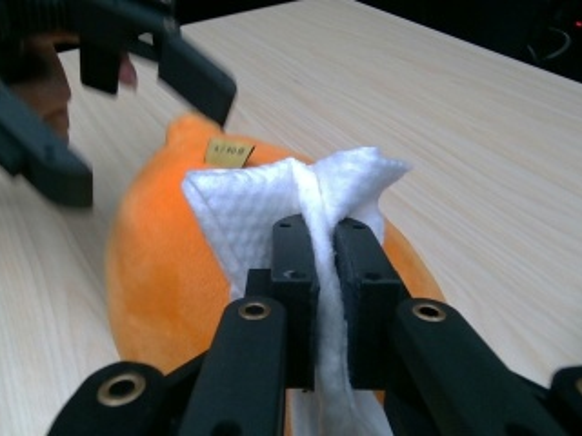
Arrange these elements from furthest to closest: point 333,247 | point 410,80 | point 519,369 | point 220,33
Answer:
point 220,33, point 410,80, point 519,369, point 333,247

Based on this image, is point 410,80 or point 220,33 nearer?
point 410,80

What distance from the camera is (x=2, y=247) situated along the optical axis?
0.810 ft

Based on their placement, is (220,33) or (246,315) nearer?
(246,315)

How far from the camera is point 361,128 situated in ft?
1.18

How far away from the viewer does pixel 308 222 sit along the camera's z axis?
0.11 metres

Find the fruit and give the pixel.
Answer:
(166, 264)

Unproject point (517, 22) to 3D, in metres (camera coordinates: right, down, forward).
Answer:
(0.754, -0.653, 1.337)

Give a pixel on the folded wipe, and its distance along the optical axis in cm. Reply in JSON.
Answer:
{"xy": [302, 206], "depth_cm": 11.2}

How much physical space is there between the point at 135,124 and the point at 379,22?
391 mm

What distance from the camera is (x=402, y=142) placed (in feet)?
1.14

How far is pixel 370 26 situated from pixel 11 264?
20.34 inches

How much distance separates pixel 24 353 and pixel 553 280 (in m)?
0.30

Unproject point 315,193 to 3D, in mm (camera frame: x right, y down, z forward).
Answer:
(7, -7, 113)

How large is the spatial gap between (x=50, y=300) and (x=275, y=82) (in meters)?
0.30

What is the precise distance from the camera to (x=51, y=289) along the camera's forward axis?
0.739ft

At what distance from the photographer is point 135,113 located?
0.37m

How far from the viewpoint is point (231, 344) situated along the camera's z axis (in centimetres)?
6.1

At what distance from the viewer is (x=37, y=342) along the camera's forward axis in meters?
0.20
